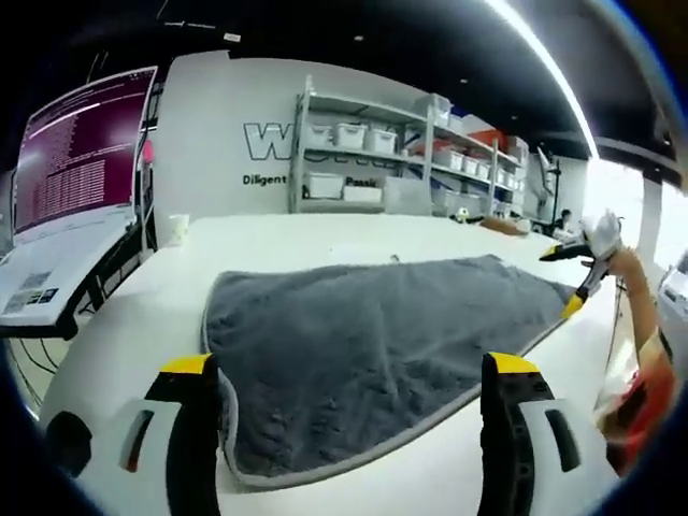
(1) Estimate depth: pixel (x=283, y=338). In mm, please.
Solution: 232 mm
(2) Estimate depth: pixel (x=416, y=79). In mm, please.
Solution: 2472 mm
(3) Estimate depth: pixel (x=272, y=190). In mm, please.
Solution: 2546 mm
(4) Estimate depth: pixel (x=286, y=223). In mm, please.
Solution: 863 mm
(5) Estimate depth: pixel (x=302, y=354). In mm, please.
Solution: 213 mm
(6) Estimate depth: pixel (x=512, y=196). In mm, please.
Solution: 3598 mm
